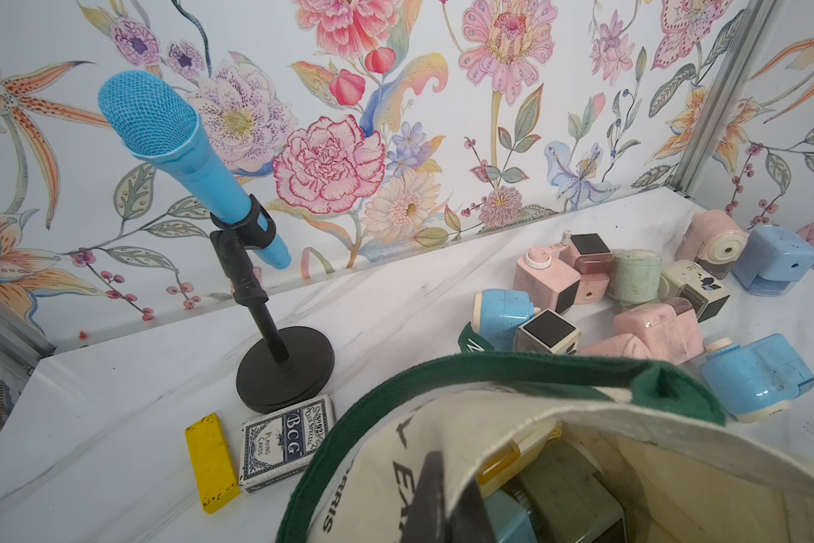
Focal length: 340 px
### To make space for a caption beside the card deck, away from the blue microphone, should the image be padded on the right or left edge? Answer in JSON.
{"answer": "right"}

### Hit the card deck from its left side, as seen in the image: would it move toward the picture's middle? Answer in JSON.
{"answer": "yes"}

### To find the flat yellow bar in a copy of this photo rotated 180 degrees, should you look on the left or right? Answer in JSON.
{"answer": "right"}

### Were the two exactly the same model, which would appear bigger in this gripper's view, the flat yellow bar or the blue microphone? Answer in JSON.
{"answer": "the blue microphone"}

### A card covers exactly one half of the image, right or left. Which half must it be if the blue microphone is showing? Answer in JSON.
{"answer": "right"}

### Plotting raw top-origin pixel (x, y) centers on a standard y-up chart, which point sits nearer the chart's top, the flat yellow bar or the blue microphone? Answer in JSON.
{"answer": "the flat yellow bar"}

